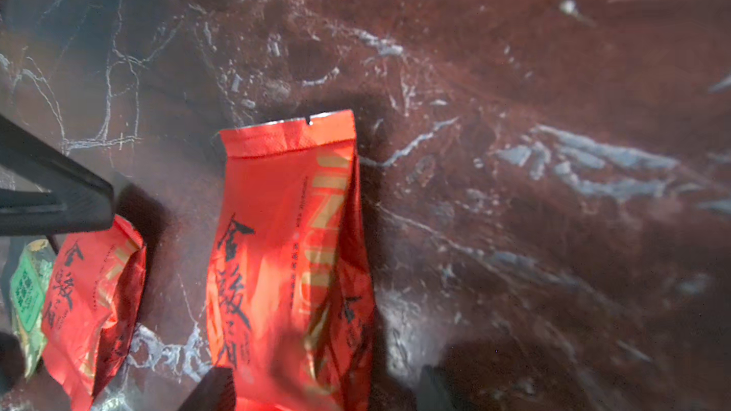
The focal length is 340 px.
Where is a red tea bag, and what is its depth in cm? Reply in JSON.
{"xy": [292, 267], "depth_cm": 10.0}
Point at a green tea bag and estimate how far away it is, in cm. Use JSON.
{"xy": [26, 289], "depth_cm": 23.5}
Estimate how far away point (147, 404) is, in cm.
17.2
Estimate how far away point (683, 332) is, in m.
0.08
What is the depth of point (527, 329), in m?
0.09
